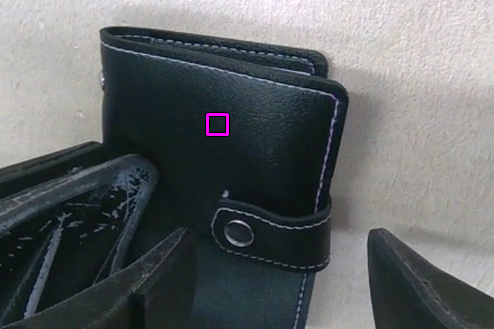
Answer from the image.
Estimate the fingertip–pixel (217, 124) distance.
3.9 cm.

